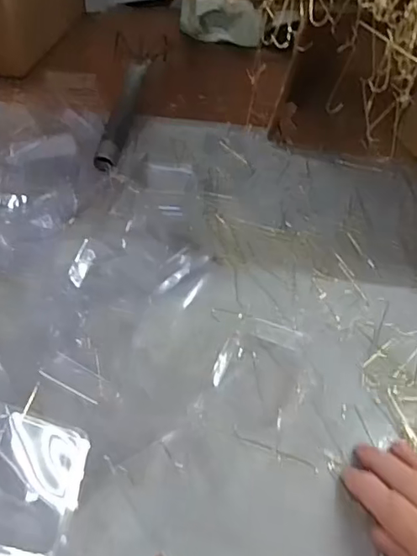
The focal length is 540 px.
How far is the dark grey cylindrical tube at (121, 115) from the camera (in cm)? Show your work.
Opposite edges: (142, 59), (102, 171)
Actual size ≈ 14.5 cm
Size in pixels = √((142 − 102)² + (171 − 59)²) = 119 px
Depth = focal length × actual size / size in pixels = 540 × 14.5 / 119 = 65.8 cm
